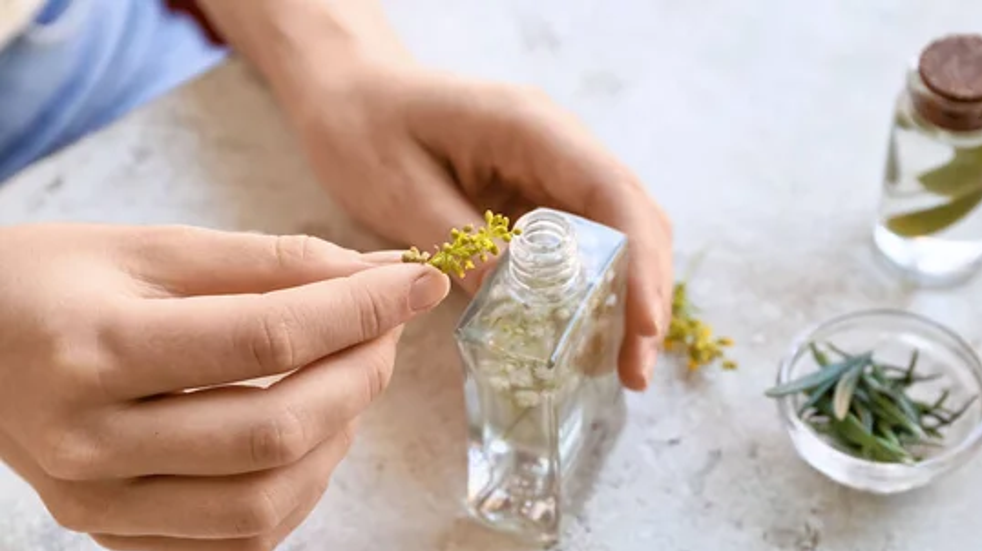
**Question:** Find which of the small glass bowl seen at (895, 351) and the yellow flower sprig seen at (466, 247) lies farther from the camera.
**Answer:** The small glass bowl

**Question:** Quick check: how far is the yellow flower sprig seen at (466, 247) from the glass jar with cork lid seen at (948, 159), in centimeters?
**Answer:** ~18.9cm

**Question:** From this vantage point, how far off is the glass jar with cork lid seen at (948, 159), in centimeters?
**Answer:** ~65.5cm

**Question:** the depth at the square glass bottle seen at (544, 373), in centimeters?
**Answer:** ~58.9cm

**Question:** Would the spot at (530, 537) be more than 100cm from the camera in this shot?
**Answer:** No

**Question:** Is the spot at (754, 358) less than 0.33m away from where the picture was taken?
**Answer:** No

